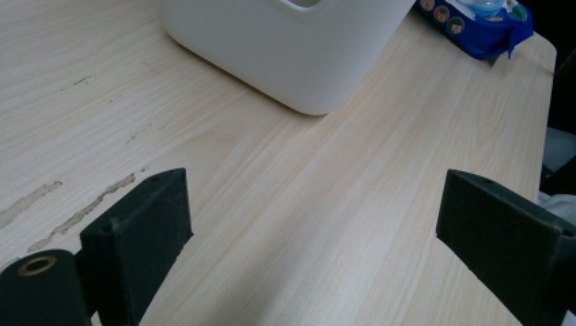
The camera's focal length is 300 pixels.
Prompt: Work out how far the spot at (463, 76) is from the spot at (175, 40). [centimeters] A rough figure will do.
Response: 32

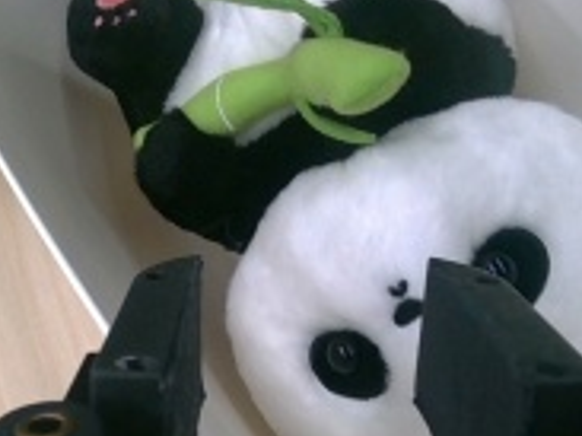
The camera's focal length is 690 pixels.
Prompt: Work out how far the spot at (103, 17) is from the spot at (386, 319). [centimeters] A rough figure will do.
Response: 14

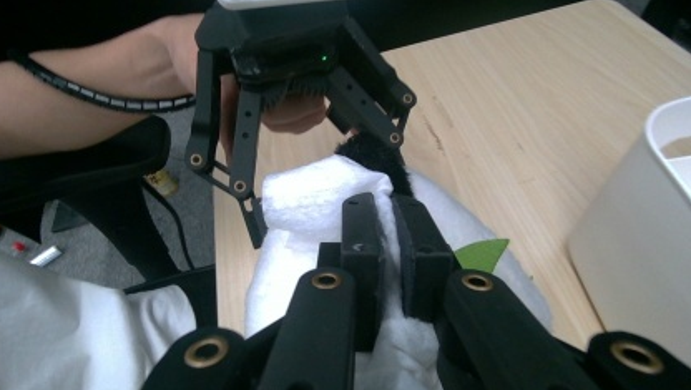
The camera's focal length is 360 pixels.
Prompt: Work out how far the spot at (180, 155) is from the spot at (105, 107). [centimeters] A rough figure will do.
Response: 119

